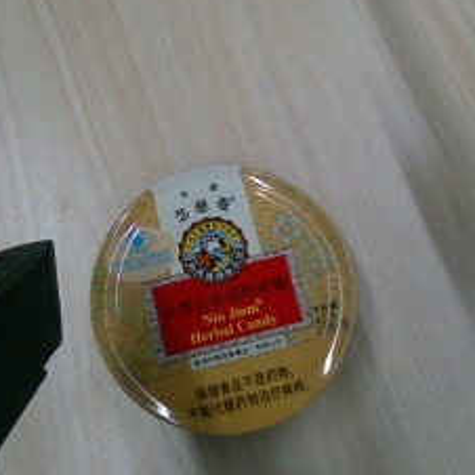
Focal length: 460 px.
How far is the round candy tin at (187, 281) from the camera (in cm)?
12.1
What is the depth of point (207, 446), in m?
0.133
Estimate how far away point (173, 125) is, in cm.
15.5
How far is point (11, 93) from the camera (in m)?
0.159
